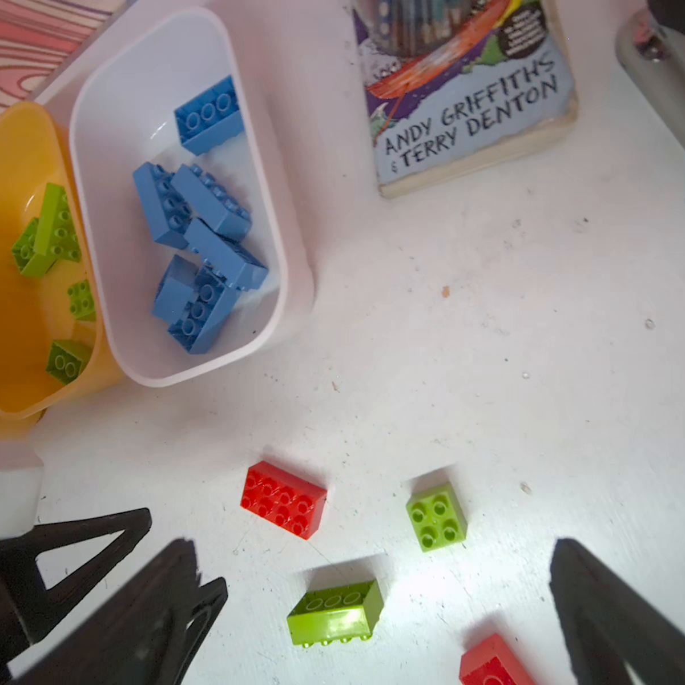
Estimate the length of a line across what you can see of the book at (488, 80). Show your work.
Actual size ~ 13.1 cm
Edges: (366, 99), (569, 69)
Apparent size = sqrt((569 - 366)**2 + (99 - 69)**2) = 205 px
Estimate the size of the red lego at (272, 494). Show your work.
Actual size ~ 6.5 cm
Edges: (246, 482), (320, 517)
Apparent size = sqrt((320 - 246)**2 + (517 - 482)**2) = 82 px
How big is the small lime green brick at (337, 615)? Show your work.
Actual size ~ 6.9 cm
Edges: (288, 625), (382, 607)
Apparent size = sqrt((382 - 288)**2 + (625 - 607)**2) = 96 px
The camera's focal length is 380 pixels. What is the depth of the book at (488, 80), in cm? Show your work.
Depth = focal length * actual size / apparent size = 380 * 13.1 / 205 = 24.3 cm
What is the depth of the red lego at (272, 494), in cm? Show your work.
Depth = focal length * actual size / apparent size = 380 * 6.5 / 82 = 30.1 cm
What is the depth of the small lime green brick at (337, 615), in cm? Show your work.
Depth = focal length * actual size / apparent size = 380 * 6.9 / 96 = 27.3 cm
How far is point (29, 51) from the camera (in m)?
0.424
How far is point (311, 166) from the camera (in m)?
0.315
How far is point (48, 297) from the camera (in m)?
0.411
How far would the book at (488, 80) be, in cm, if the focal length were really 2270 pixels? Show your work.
Depth = focal length * actual size / apparent size = 2270 * 13.1 / 205 = 145.1 cm
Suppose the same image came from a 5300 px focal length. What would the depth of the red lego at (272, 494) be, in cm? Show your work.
Depth = focal length * actual size / apparent size = 5300 * 6.5 / 82 = 420.1 cm
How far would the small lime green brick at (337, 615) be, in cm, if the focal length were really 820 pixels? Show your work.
Depth = focal length * actual size / apparent size = 820 * 6.9 / 96 = 58.9 cm
